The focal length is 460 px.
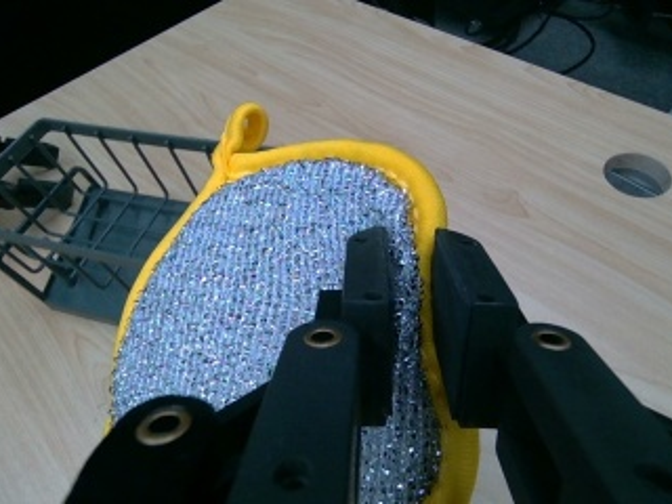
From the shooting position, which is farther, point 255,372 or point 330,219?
point 330,219

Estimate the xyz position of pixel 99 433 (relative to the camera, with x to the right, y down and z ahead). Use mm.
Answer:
(-145, 112, 292)

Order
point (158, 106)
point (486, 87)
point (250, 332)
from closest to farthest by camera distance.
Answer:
point (250, 332), point (486, 87), point (158, 106)

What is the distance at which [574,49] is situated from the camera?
1.486 m

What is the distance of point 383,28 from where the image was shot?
521mm

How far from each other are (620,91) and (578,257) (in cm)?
134.2

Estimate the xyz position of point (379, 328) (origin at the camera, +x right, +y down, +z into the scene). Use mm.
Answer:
(7, 13, 77)

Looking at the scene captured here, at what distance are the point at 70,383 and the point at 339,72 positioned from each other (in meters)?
0.369

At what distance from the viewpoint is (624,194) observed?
1.097 ft

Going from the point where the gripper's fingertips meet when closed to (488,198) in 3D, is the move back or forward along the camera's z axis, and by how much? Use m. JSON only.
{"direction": "forward", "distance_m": 0.240}

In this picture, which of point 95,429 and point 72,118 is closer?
point 95,429

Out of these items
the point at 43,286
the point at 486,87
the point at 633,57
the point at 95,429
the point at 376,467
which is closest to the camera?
the point at 376,467

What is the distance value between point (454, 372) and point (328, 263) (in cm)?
4.8

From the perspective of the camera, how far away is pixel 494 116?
0.406 meters

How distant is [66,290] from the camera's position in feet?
1.119

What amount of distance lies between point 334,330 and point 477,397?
0.093 feet

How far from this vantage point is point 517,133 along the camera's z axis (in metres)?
0.389

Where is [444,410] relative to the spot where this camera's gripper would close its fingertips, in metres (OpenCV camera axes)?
(0.004, 0.026, -0.020)

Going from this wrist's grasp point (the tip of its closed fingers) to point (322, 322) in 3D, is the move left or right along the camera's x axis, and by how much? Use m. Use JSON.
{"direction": "left", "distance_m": 0.020}

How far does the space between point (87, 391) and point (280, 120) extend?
0.279 metres

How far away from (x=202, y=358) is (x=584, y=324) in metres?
0.251

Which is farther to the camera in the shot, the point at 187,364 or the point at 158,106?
the point at 158,106

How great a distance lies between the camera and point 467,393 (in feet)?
0.256

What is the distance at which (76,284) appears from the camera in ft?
1.118

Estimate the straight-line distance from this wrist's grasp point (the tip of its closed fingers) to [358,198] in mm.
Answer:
29

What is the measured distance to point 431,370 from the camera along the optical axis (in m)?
0.094

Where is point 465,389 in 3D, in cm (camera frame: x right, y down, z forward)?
(2.3, 2.4, 7.8)
